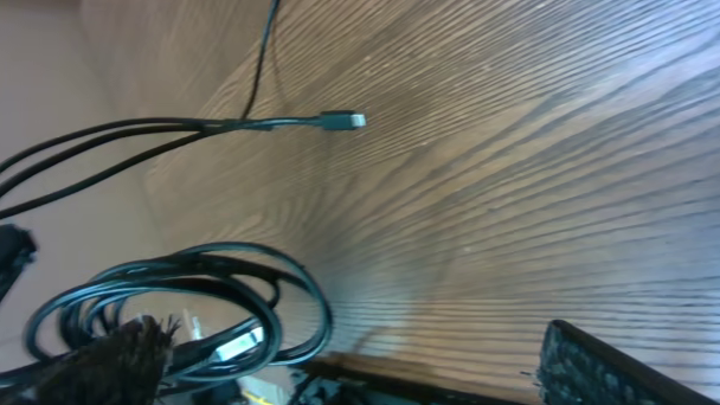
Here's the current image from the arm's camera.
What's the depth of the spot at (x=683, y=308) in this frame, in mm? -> 199 mm or so.
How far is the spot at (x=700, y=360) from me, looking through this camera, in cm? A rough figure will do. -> 20 cm, roughly.
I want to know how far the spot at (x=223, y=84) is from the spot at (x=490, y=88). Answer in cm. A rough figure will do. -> Roughly 34 cm in a straight line.
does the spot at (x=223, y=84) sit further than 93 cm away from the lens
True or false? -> False
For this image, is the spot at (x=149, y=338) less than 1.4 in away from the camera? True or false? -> False
